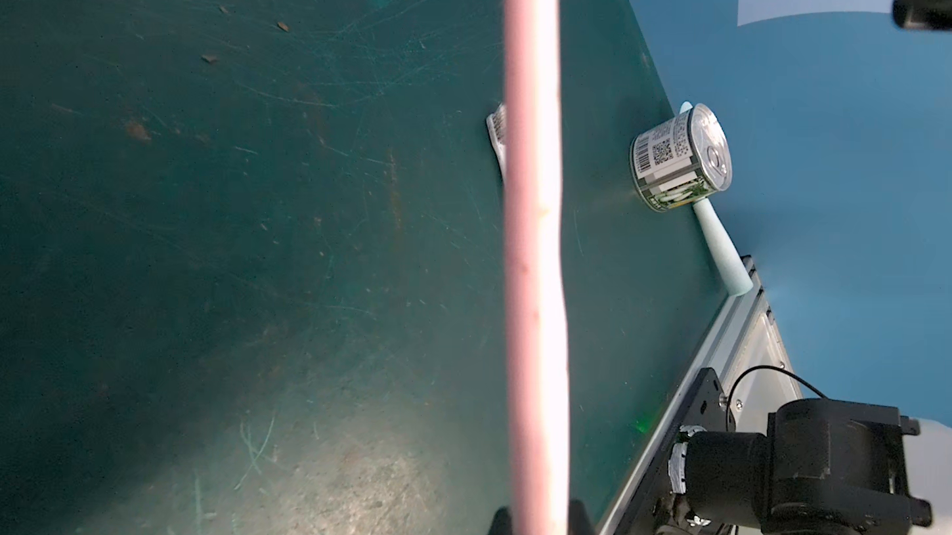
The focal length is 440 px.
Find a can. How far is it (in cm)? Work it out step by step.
Location: (679, 155)
Opposite edges: (634, 176), (726, 141)
Size in pixels = sqrt((726 - 634)^2 + (176 - 141)^2) = 98 px
True size: about 8.6 cm
Depth = focal length * true size / size in pixels = 440 * 8.6 / 98 = 38.6 cm
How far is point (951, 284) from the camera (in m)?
0.46
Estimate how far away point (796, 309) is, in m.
0.56
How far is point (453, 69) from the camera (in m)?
0.27
